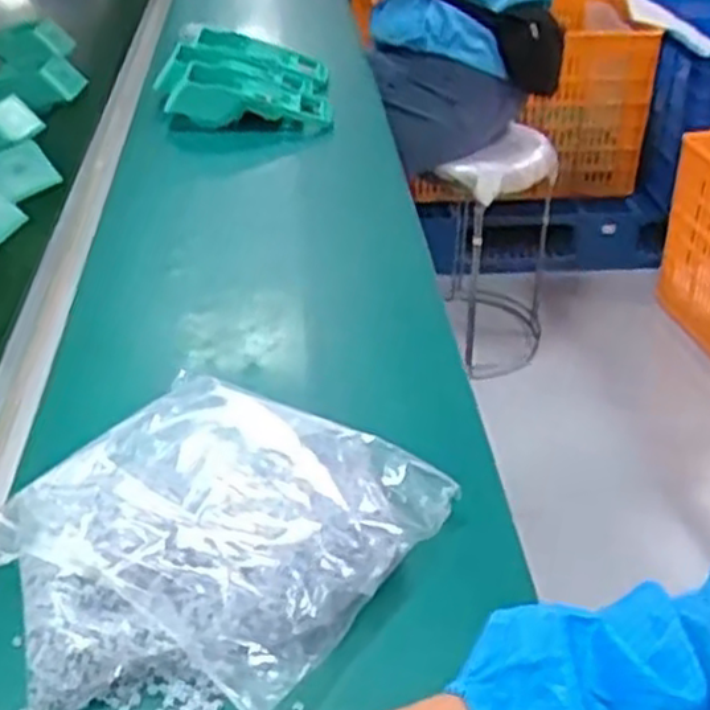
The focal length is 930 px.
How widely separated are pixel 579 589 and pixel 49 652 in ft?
4.275

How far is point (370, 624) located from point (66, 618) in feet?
0.497

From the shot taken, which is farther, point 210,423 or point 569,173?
point 569,173

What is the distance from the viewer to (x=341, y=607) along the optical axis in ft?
1.530

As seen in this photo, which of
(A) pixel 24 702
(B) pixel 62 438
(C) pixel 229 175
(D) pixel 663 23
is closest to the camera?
(A) pixel 24 702

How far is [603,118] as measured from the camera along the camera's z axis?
2.226 metres

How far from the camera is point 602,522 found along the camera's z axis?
1654 millimetres

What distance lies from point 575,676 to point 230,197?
0.744 meters

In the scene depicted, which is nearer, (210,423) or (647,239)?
(210,423)

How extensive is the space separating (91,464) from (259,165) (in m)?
0.595

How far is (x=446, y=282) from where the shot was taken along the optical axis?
92.38 inches

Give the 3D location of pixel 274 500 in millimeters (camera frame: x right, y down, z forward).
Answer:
(-43, 77, 493)

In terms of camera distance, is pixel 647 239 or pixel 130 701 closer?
pixel 130 701

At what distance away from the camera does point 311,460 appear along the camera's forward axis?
51.6 centimetres

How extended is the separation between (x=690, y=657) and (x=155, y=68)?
1000mm

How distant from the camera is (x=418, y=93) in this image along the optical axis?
1700 millimetres

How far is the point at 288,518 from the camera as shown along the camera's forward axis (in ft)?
1.599

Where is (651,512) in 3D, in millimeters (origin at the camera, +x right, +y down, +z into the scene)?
(552, 292, 1686)

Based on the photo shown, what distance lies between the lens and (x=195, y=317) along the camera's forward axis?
0.761m

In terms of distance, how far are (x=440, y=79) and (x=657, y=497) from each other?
868mm

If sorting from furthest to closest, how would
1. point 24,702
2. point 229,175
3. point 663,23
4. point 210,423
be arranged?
point 663,23 > point 229,175 > point 210,423 > point 24,702

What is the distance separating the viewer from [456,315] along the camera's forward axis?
2244mm

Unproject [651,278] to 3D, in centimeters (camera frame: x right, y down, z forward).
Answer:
(75.6, -19.5, 235.8)
